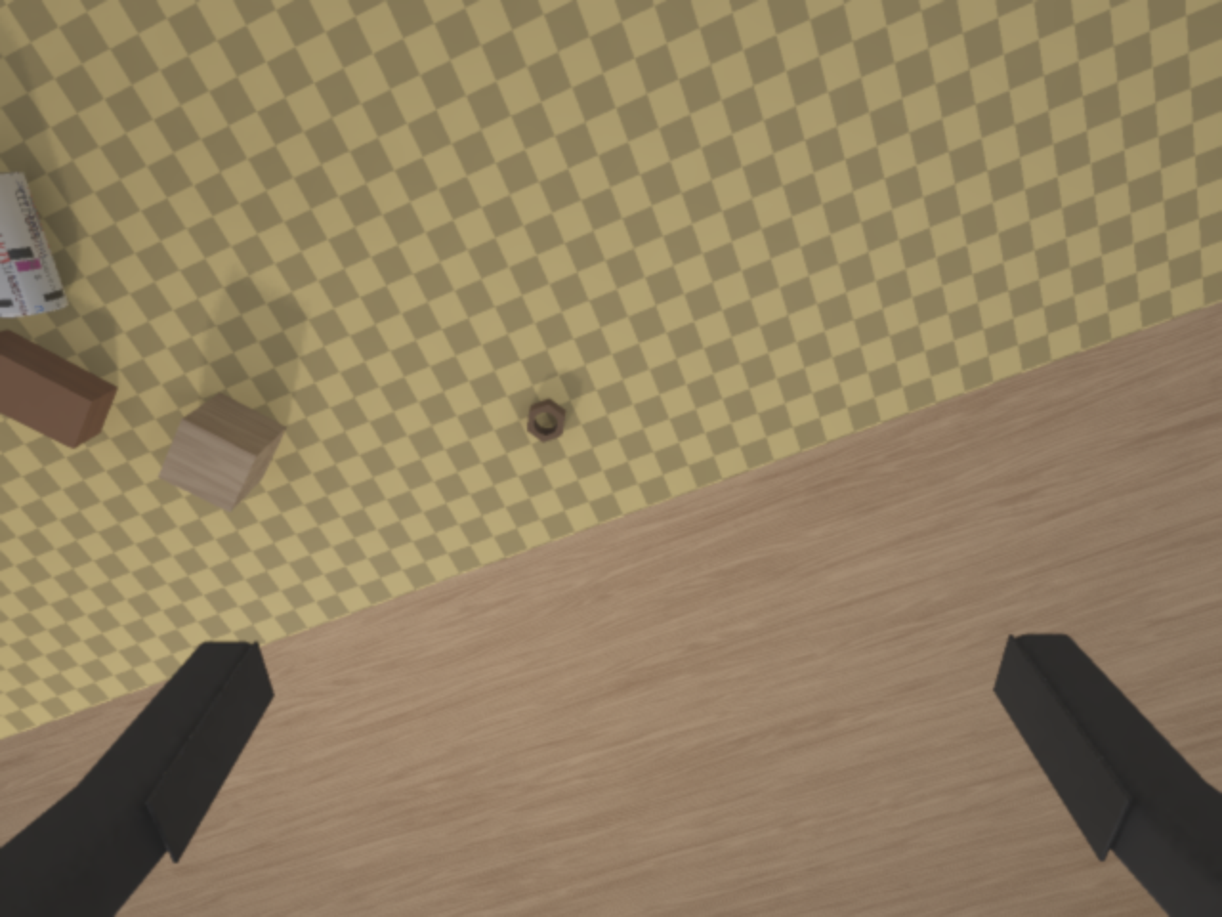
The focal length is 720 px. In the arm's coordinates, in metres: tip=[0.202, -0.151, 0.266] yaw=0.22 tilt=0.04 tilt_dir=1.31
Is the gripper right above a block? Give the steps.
Block: pixel (50, 392)
Where the gripper would land: (614, 283)
Gap right in the image ≈ -0.283 m
Gap up in the image ≈ -0.044 m
Image right, in the arm's axes = (cos(yaw), sin(yaw)) = (cos(0.22), sin(0.22)) = (0.976, 0.218)
Image up, in the arm's axes = (-sin(yaw), cos(yaw)) = (-0.218, 0.976)
Move = gap right * image right + gap up * image up = -0.283 * (0.976, 0.218) + (-0.044) * (-0.218, 0.976) = (-0.267, -0.105) m
Goal = tip + move = (0.202, -0.151) + (-0.267, -0.105) = (-0.065, -0.256) m
Length of the move = sqrt((-0.267)^2 + (-0.105)^2) = 0.287 m
Lined up (within 0.02 m)? 0.287 >= 0.02, so no
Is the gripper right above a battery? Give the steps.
Battery: pixel (25, 255)
Where the gripper would land: (614, 283)
Gap right in the image ≈ -0.270 m
Gap up in the image ≈ 0.022 m
Image right, in the arm's axes = (cos(yaw), sin(yaw)) = (cos(0.22), sin(0.22)) = (0.976, 0.218)
Image up, in the arm's axes = (-sin(yaw), cos(yaw)) = (-0.218, 0.976)
Move = gap right * image right + gap up * image up = -0.270 * (0.976, 0.218) + 0.022 * (-0.218, 0.976) = (-0.268, -0.037) m
Goal = tip + move = (0.202, -0.151) + (-0.268, -0.037) = (-0.066, -0.188) m
Length of the move = sqrt((-0.268)^2 + (-0.037)^2) = 0.271 m
Lined up (within 0.02 m)? 0.271 >= 0.02, so no
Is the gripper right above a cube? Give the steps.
Cube: pixel (222, 451)
Where the gripper would land: (614, 283)
Gap right in the image ≈ -0.196 m
Gap up in the image ≈ -0.072 m
Image right, in the arm's axes = (cos(yaw), sin(yaw)) = (cos(0.22), sin(0.22)) = (0.976, 0.218)
Image up, in the arm's axes = (-sin(yaw), cos(yaw)) = (-0.218, 0.976)
Move = gap right * image right + gap up * image up = -0.196 * (0.976, 0.218) + (-0.072) * (-0.218, 0.976) = (-0.176, -0.113) m
Goal = tip + move = (0.202, -0.151) + (-0.176, -0.113) = (0.026, -0.264) m
Length of the move = sqrt((-0.176)^2 + (-0.113)^2) = 0.209 m
Lined up (within 0.02 m)? 0.209 >= 0.02, so no
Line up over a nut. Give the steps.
Nut: pixel (539, 428)
Where the gripper would land: (614, 283)
Gap right in the image ≈ -0.042 m
Gap up in the image ≈ -0.076 m
Image right, in the arm's axes = (cos(yaw), sin(yaw)) = (cos(0.22), sin(0.22)) = (0.976, 0.218)
Image up, in the arm's axes = (-sin(yaw), cos(yaw)) = (-0.218, 0.976)
Move = gap right * image right + gap up * image up = -0.042 * (0.976, 0.218) + (-0.076) * (-0.218, 0.976) = (-0.024, -0.083) m
Goal = tip + move = (0.202, -0.151) + (-0.024, -0.083) = (0.178, -0.234) m
Length of the move = sqrt((-0.024)^2 + (-0.083)^2) = 0.086 m
Lined up already (within 0.02 m)? 0.086 >= 0.02, so no
